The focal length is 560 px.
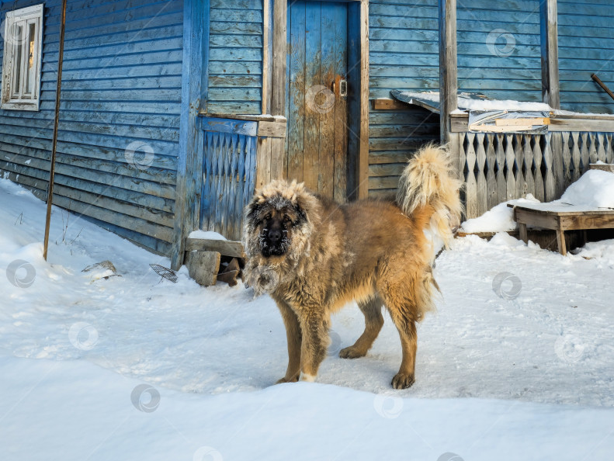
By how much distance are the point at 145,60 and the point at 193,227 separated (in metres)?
2.95

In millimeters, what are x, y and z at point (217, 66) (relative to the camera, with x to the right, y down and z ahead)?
(-1213, -2232, 7564)

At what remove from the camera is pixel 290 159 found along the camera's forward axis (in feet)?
26.4

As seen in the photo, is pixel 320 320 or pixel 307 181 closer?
pixel 320 320

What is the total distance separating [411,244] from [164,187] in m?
4.76

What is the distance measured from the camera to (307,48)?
26.0 feet

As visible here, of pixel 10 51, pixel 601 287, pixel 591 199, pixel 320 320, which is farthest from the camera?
pixel 10 51

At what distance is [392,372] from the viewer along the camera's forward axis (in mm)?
3994

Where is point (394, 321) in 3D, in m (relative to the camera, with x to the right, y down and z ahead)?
(0.61, 0.63, 3.86)

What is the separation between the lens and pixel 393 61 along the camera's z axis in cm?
827

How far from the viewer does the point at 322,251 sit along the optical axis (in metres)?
3.75

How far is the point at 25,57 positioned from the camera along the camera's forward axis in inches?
466

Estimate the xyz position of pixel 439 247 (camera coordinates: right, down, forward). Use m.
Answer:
(1.56, 0.21, 6.53)

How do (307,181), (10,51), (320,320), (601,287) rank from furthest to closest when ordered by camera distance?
(10,51)
(307,181)
(601,287)
(320,320)

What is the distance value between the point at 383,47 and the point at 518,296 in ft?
14.7

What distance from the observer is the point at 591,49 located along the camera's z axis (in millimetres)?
9428

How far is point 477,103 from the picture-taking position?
745 cm

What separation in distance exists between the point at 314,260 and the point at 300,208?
1.20 ft

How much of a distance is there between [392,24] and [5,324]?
255 inches

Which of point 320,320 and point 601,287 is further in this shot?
point 601,287

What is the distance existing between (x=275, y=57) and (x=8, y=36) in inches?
350

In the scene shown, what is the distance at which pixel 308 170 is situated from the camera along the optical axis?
8.12 meters

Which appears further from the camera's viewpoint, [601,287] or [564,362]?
[601,287]
